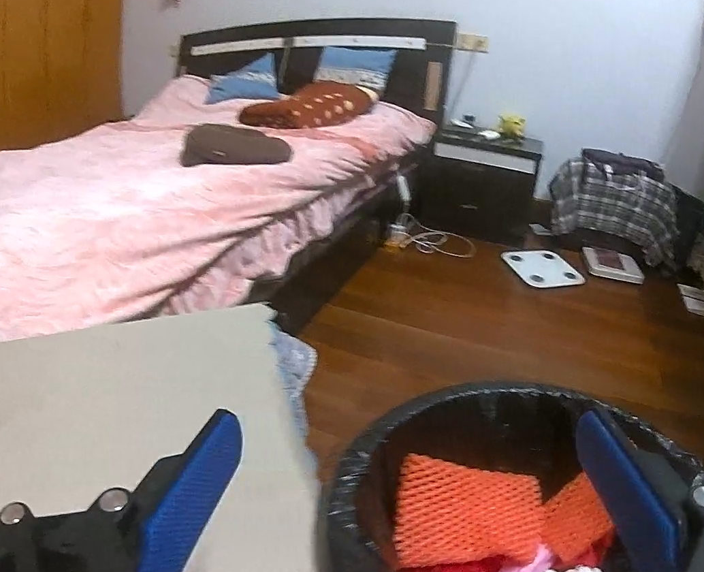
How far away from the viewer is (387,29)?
1.90m

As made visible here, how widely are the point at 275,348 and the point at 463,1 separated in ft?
6.70

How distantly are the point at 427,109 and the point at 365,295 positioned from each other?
1.11 meters

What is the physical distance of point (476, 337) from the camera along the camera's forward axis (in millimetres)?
1260

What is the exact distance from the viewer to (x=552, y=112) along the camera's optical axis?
1.76 m

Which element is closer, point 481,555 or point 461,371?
point 481,555

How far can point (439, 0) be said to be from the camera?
68.49 inches

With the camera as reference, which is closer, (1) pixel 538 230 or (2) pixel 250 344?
(2) pixel 250 344

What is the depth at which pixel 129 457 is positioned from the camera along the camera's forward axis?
0.32 m

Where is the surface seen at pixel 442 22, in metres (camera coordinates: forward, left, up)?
(1.772, -0.412, 1.340)

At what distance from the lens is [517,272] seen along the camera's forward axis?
159.5 centimetres

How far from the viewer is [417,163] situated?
5.999ft

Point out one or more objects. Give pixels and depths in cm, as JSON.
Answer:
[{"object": "desk", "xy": [67, 440], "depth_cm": 31.9}, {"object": "bin", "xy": [355, 508], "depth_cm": 26.1}]

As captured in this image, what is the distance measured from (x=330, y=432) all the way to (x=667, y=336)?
1.26 m

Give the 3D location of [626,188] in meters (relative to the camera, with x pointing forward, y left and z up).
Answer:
(1.544, -1.214, 0.448)

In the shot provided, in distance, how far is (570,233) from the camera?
69.47 inches

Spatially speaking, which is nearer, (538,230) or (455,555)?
(455,555)

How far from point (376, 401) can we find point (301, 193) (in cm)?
58.7
